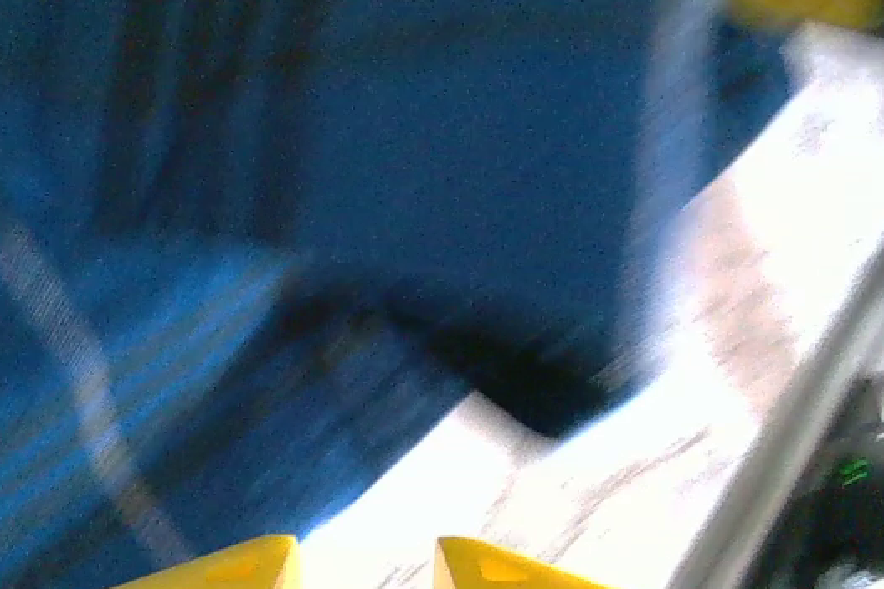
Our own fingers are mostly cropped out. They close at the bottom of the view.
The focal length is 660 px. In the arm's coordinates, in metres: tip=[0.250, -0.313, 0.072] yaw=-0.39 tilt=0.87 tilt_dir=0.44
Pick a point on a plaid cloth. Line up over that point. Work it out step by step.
Plaid cloth: pixel (116, 184)
Where the gripper would land: (238, 531)
Offset right in the image ≈ -0.028 m
Offset up in the image ≈ 0.060 m
Image right, in the arm's axes = (cos(yaw), sin(yaw)) = (cos(-0.39), sin(-0.39)) = (0.925, -0.380)
Image up, in the arm's axes = (-sin(yaw), cos(yaw)) = (0.380, 0.925)
Move = offset right × image right + offset up × image up = -0.028 × (0.925, -0.380) + 0.060 × (0.380, 0.925) = (-0.003, 0.066) m
New position = tip + move = (0.250, -0.313) + (-0.003, 0.066) = (0.247, -0.247) m
Length of the move = √((-0.003)² + 0.066²) = 0.066 m
Lined up to begin with (within 0.02 m)? 0.066 ≥ 0.02, so no
